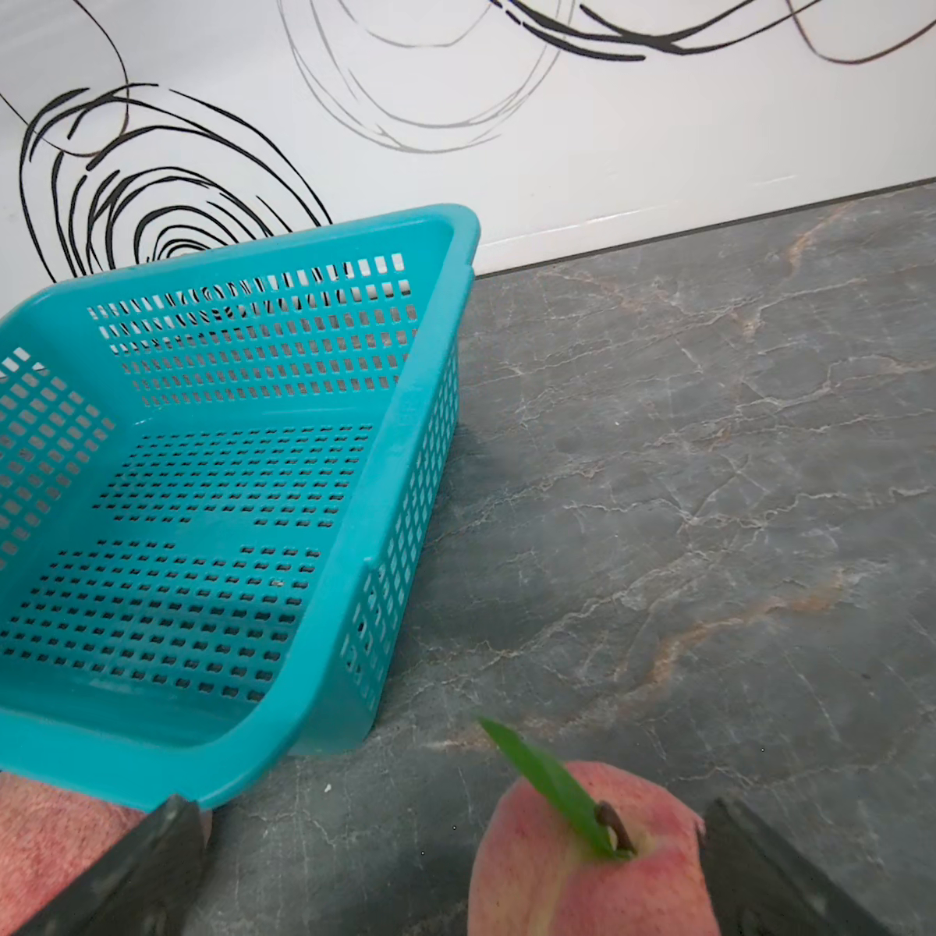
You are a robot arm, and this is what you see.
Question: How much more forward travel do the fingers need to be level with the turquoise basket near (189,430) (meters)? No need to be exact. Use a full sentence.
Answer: The turquoise basket near (189,430) lies ahead of the gripper tips, along the gripper axis, by 0.31 m.

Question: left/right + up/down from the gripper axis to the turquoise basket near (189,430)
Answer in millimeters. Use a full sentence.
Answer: The sideways and vertical offset from the gripper's axis to the turquoise basket near (189,430) is 207 mm left and 71 mm down.

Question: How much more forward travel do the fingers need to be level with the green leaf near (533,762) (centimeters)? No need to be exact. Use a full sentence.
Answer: The gripper's remaining advance to be level with the green leaf near (533,762) is 2 cm.

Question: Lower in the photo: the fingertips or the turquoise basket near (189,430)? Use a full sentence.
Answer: The fingertips are lower in the photo.

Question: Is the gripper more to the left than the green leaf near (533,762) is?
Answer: Yes

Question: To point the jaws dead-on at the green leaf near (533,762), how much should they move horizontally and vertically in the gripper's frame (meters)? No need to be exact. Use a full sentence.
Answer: The sideways and vertical offset from the gripper's axis to the green leaf near (533,762) is 0.02 m right and 0.03 m down.

